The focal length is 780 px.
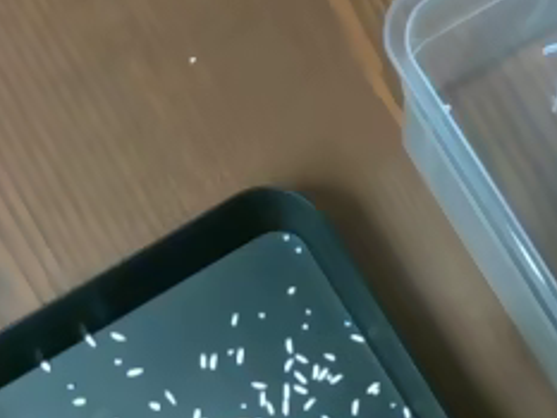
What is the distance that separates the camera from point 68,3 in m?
0.392

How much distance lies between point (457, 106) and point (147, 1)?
15.2cm

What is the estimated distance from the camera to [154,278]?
13.40 inches

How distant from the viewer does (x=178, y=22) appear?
38.7 centimetres

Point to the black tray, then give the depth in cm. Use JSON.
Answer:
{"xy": [84, 309], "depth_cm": 33.5}

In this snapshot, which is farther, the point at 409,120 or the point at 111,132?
the point at 111,132

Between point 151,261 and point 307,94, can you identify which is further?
point 307,94

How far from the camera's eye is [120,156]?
373mm

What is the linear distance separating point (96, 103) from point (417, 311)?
0.566 ft

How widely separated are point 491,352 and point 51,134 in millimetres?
220

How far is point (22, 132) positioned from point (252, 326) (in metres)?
0.134

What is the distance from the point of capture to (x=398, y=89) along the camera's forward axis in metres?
0.372

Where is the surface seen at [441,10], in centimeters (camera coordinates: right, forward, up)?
(6.0, 28.7, 7.2)

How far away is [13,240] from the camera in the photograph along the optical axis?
14.47 inches

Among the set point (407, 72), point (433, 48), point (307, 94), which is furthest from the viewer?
point (307, 94)

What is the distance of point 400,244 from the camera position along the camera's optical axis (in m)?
0.355

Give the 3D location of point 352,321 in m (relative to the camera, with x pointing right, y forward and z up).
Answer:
(0.033, 0.345, -0.050)

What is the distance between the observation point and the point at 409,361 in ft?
1.060
